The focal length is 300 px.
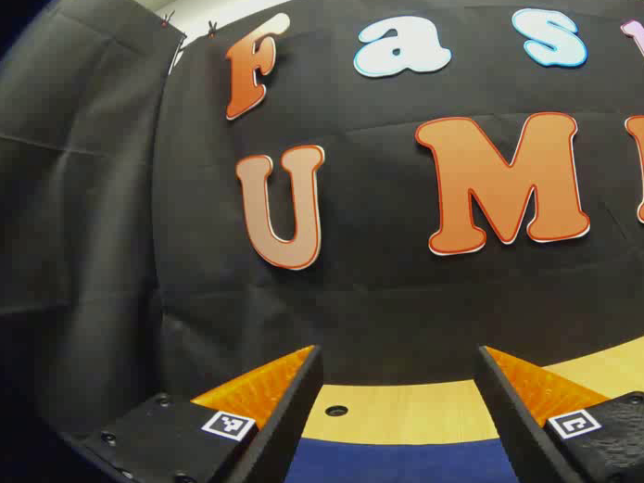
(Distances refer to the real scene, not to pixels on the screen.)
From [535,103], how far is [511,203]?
24.9cm

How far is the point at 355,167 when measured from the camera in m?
0.604

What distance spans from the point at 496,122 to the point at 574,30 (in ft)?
1.280

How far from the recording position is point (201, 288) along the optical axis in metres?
0.763

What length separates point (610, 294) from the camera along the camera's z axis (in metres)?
0.427

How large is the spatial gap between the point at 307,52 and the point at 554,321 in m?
0.949

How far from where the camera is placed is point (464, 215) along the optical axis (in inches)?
20.74

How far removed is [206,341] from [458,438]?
0.690 meters

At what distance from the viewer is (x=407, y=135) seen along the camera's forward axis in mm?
546

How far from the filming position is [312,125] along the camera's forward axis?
62.6cm

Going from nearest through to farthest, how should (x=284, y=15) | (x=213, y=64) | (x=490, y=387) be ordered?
(x=490, y=387) → (x=284, y=15) → (x=213, y=64)

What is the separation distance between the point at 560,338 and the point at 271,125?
0.913 m

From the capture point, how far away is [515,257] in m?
0.505

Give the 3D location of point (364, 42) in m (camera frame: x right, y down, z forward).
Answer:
(0.065, -0.522, 0.541)

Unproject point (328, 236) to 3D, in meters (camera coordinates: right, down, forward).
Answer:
(0.014, -0.011, 0.653)

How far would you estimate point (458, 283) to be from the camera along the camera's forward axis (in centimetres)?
57.1

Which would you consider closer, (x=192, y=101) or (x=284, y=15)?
(x=284, y=15)

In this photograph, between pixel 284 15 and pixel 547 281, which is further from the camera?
pixel 284 15

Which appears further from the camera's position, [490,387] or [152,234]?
[152,234]

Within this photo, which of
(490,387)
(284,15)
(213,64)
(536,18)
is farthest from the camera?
(213,64)

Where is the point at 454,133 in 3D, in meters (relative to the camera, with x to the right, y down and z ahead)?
(0.250, -0.242, 0.499)

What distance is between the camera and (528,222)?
474 mm

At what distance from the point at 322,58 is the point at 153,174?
23.33 inches
